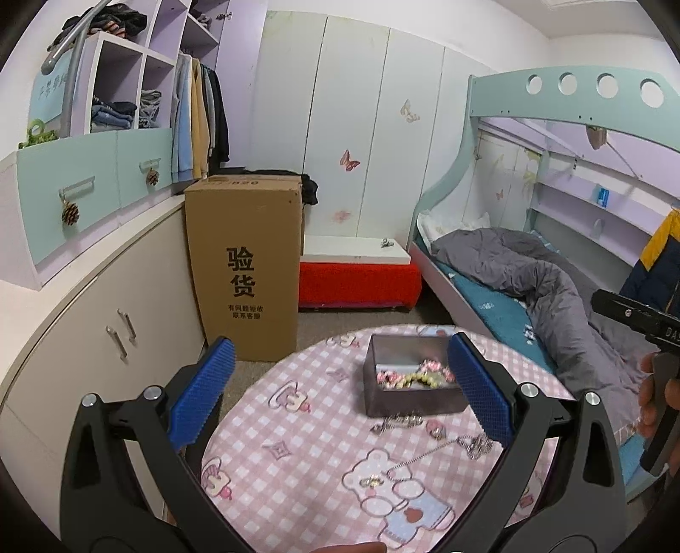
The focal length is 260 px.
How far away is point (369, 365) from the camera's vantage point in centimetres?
32.2

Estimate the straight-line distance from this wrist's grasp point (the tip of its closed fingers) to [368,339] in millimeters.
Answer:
309

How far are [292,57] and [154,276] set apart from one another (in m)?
1.367

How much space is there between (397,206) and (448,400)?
5.075 ft

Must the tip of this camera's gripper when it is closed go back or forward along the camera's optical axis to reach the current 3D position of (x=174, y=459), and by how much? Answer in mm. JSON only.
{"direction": "back", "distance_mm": 91}

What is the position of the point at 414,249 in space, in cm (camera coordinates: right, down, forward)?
(48.4, -9.2, 170.8)

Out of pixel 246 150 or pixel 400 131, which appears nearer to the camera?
pixel 246 150

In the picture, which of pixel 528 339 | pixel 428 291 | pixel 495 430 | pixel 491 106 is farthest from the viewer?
pixel 428 291

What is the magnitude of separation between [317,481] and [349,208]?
61.92 inches

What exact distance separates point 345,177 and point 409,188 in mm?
436

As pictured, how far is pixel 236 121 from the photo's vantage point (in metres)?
1.224

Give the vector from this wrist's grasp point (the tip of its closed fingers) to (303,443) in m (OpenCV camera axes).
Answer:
(-0.044, 0.171, 0.117)

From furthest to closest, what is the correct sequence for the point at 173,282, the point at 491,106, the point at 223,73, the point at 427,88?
the point at 427,88 → the point at 491,106 → the point at 223,73 → the point at 173,282

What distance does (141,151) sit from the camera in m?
0.614

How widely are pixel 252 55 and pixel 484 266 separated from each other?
5.687 ft

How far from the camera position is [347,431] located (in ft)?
0.883

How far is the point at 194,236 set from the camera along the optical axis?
868 millimetres

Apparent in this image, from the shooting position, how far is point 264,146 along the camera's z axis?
1.395 meters

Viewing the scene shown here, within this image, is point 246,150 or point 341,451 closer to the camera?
point 341,451

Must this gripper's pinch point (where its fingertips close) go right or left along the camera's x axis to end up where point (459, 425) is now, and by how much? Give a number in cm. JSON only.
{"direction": "right", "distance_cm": 15.7}

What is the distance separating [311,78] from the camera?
49.27 inches

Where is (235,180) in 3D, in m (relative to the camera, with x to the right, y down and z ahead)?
(-0.430, -0.334, 0.966)

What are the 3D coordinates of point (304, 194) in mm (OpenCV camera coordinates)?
(-193, -355, 1316)

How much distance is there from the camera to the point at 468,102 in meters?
1.393

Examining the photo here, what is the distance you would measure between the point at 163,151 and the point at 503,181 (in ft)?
7.094

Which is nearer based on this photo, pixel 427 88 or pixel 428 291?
pixel 427 88

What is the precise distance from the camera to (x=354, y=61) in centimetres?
122.9
